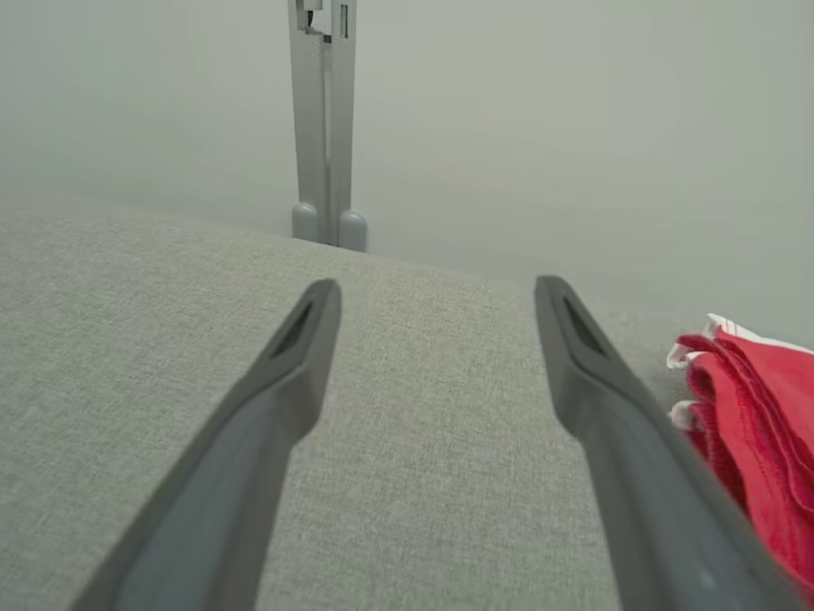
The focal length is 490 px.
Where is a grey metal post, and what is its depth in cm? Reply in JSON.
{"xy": [325, 78], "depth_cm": 59.8}
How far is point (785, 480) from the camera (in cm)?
18.9
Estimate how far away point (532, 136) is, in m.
0.58
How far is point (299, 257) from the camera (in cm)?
36.7
